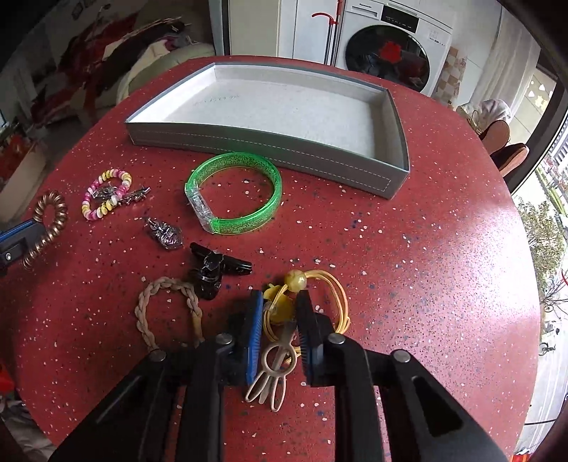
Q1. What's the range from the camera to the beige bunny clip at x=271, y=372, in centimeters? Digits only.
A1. 11

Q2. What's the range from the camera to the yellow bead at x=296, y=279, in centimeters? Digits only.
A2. 12

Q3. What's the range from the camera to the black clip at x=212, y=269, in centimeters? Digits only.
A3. 12

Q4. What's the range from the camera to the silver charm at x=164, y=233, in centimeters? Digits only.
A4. 14

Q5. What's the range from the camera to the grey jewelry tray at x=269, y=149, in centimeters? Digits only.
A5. 17

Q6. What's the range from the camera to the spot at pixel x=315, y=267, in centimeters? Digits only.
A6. 14

